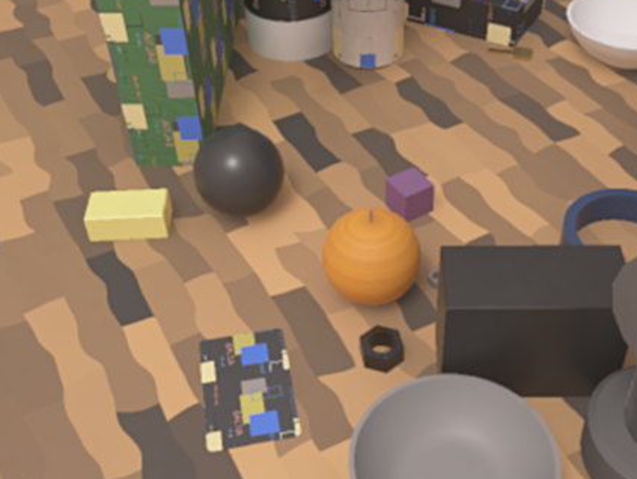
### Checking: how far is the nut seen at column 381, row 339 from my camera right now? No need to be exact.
55 centimeters.

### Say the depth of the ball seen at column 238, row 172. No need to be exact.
61 centimeters.

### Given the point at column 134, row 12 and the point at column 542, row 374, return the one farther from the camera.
The point at column 134, row 12.

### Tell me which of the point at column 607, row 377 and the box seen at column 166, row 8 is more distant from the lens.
The box seen at column 166, row 8.

